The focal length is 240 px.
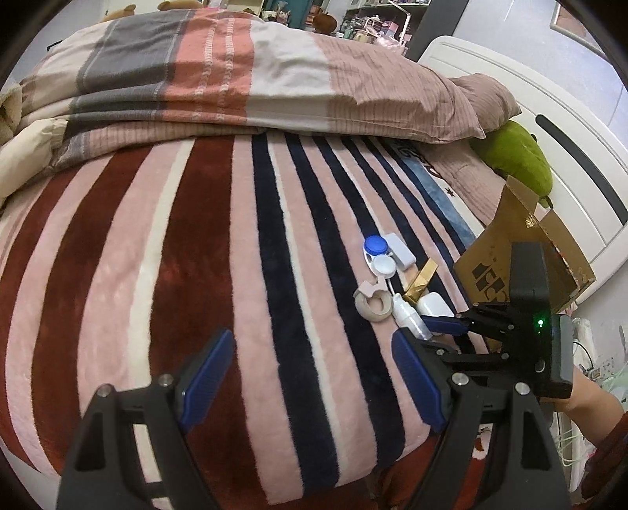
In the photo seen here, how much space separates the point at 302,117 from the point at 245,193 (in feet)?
0.753

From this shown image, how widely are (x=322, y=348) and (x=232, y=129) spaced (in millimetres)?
406

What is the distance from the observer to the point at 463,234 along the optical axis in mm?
412

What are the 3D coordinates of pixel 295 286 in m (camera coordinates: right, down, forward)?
(-0.017, 0.021, 0.238)

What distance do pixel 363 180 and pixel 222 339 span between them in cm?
38.9

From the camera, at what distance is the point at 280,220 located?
28.8 centimetres

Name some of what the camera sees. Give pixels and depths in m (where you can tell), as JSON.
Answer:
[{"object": "open cardboard box", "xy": [490, 246], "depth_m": 0.266}, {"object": "folded quilt", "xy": [235, 74], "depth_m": 0.323}, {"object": "green plush toy", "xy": [517, 156]}, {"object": "white headboard", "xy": [568, 156]}]

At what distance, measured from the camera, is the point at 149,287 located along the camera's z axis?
18.6cm

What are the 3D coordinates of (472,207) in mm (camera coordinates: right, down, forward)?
(391, -142, 485)

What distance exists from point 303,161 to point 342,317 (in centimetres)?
29.1

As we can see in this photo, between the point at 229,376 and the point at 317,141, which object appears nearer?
the point at 229,376

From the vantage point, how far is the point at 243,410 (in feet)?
0.505

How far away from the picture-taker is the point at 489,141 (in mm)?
551

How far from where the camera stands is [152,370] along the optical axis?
0.146m

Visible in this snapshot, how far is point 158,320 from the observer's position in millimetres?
172

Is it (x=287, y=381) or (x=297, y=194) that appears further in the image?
(x=297, y=194)

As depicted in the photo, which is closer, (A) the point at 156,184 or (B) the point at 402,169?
(A) the point at 156,184

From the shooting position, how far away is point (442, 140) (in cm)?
50.0
